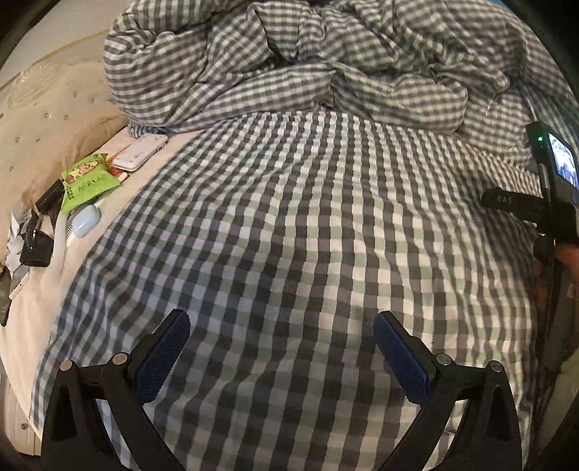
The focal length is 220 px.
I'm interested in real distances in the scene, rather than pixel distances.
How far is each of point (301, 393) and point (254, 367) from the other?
0.109 feet

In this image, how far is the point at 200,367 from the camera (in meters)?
0.118

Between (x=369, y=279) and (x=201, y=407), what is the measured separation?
137 millimetres

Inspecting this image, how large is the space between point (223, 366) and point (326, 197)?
6.26 inches

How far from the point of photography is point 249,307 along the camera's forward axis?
144mm

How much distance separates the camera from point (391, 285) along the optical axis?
0.140 metres

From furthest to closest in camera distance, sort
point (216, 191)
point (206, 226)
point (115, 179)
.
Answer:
point (115, 179), point (216, 191), point (206, 226)

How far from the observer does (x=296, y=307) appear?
0.140 m

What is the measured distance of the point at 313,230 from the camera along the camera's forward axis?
0.174m

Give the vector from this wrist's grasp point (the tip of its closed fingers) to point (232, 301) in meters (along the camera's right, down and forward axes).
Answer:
(-0.034, 0.002, 0.017)

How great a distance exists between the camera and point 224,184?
0.225 m

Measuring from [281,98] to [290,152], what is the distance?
0.400 ft

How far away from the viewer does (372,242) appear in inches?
6.35

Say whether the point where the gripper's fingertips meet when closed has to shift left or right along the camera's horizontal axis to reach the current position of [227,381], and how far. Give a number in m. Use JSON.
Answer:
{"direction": "left", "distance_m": 0.032}

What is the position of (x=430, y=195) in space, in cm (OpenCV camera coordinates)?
(15.9, -5.6, 19.5)

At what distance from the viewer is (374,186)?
0.206 meters

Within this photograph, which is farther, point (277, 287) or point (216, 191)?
point (216, 191)

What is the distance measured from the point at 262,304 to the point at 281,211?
8.4 centimetres

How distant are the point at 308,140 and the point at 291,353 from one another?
25.9cm

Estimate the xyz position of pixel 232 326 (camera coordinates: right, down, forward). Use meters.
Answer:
(-0.033, 0.051, 0.138)

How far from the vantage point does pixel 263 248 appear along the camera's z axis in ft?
0.555

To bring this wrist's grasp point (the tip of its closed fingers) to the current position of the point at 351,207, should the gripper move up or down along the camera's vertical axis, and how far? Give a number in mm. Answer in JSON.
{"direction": "up", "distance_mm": 70}

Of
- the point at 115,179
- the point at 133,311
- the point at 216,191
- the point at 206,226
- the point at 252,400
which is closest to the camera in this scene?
the point at 252,400

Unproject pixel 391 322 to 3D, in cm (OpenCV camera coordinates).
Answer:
(5.0, 3.4, 8.9)

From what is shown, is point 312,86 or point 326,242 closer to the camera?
point 326,242

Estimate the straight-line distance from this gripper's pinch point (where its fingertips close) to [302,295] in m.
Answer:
0.020

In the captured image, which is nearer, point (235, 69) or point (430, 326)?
point (430, 326)
